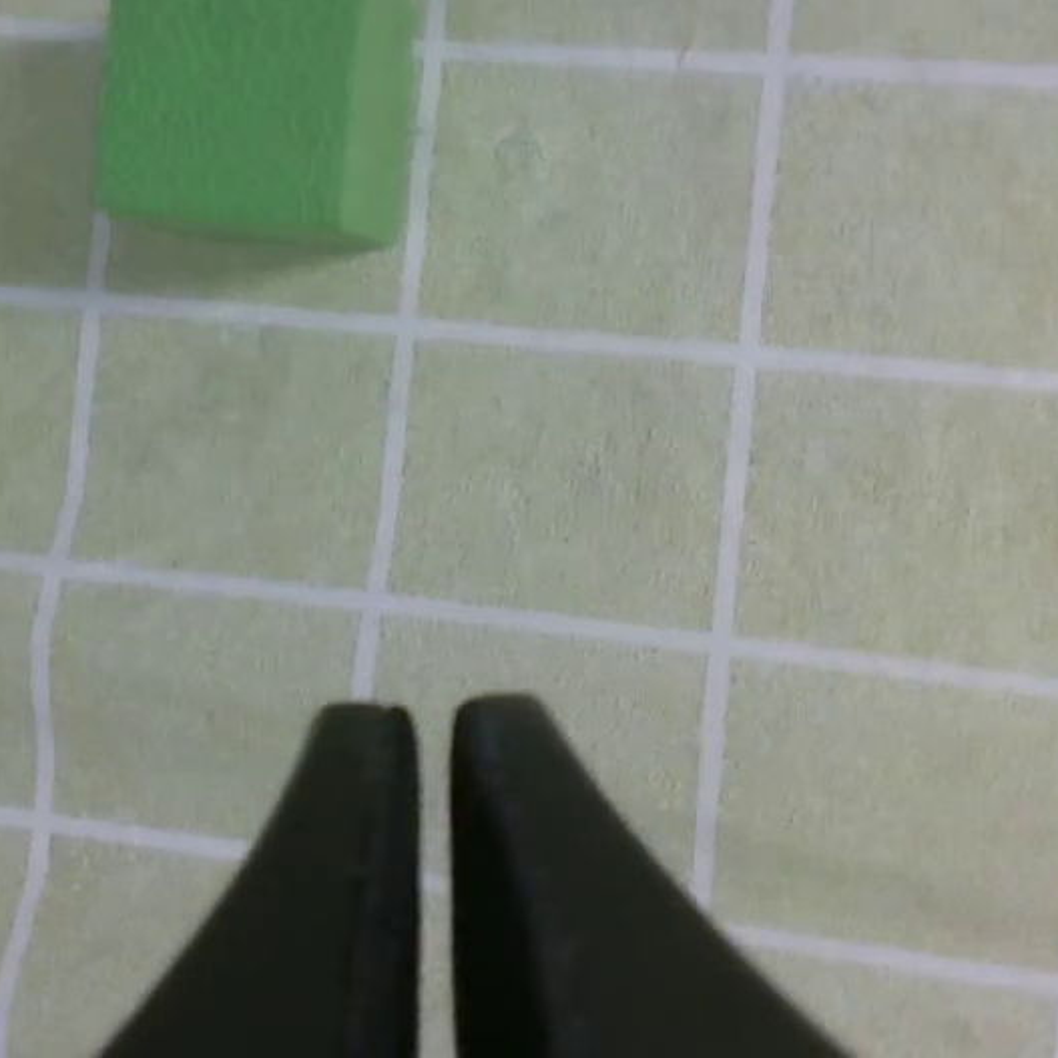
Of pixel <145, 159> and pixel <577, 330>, pixel <145, 159> is higher.
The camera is 25.3 cm above the table.
